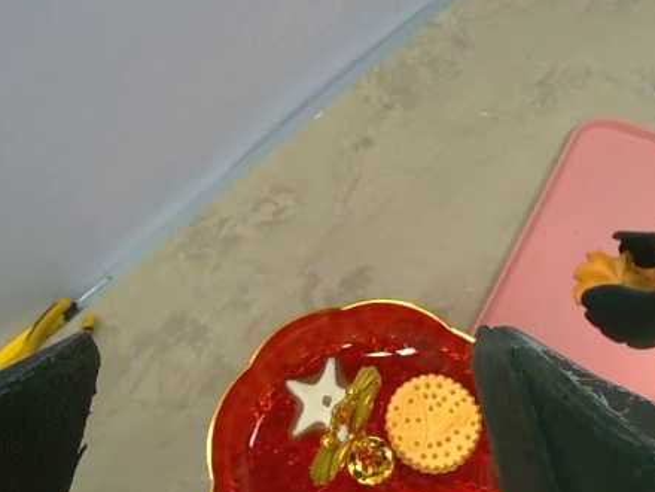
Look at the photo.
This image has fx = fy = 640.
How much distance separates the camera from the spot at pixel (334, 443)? ~32.9 centimeters
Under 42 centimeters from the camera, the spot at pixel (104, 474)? no
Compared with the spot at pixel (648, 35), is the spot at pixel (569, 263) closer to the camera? yes
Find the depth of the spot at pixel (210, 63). ~62.9 centimeters
